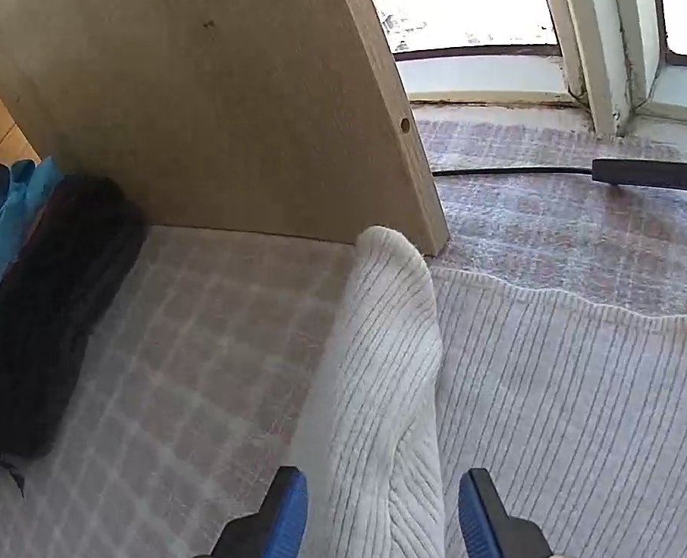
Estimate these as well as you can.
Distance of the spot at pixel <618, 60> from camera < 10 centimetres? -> No
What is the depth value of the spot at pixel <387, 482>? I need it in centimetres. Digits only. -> 14.2
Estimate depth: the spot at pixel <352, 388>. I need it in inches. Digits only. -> 6.4
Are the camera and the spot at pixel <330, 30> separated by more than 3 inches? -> Yes
